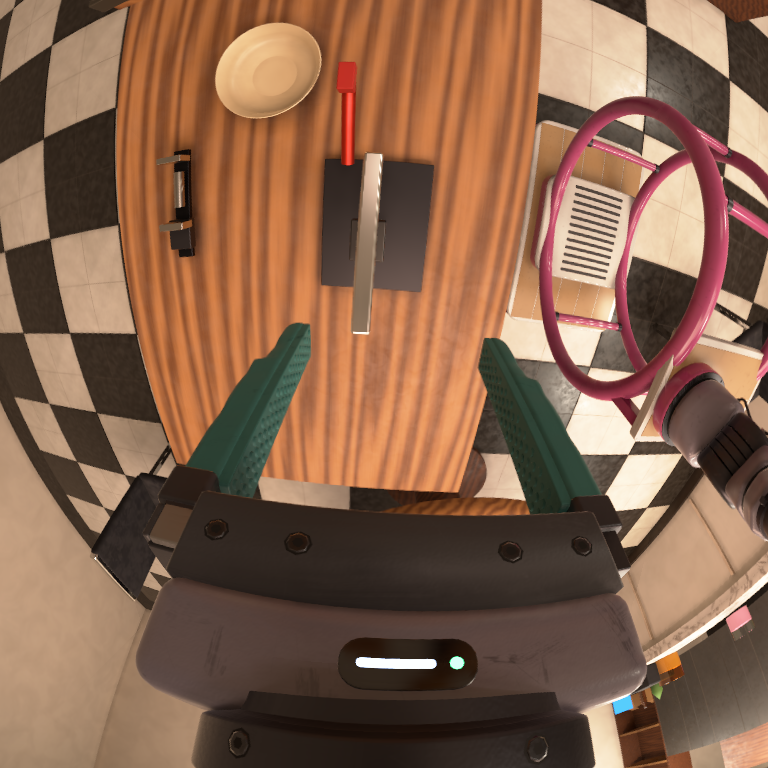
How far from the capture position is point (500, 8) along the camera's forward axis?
362 millimetres

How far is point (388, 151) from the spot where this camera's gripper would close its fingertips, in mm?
536

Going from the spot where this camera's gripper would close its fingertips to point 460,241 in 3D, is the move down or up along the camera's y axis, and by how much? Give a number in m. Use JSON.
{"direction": "up", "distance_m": 0.247}

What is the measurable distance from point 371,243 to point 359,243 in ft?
0.049

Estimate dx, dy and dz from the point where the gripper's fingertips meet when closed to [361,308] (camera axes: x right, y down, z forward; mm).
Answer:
(-34, -77, 275)

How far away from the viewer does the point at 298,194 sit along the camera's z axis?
22.77 inches

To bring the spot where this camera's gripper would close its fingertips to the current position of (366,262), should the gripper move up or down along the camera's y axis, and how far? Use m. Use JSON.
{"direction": "up", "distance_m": 0.132}

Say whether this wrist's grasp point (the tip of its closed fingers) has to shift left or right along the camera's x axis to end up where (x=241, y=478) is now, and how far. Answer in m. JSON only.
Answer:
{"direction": "left", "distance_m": 0.042}

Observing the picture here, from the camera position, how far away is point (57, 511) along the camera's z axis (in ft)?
8.705

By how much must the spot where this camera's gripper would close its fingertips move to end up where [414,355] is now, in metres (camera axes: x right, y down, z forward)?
(0.058, -0.042, 0.580)

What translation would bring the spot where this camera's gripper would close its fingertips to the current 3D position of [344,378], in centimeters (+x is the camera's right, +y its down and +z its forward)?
(-9.3, 0.6, 61.4)

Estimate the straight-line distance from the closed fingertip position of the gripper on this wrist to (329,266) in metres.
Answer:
0.519

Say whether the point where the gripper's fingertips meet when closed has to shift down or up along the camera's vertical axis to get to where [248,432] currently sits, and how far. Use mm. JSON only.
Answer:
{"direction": "down", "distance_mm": 32}

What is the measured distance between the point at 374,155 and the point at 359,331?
23.0cm

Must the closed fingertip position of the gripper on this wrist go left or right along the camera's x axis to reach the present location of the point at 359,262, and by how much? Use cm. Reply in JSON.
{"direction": "left", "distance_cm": 3.6}

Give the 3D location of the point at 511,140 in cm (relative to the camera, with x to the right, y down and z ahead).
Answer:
(22.9, -43.7, 51.0)

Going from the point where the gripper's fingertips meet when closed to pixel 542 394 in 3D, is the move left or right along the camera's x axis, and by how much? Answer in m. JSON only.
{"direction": "right", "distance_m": 0.052}

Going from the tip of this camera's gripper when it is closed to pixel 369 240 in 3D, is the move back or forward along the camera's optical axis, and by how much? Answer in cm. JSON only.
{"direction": "forward", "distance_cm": 25.0}

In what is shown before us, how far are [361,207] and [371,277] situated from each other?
3.57 inches

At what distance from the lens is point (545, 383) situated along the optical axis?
1687 millimetres
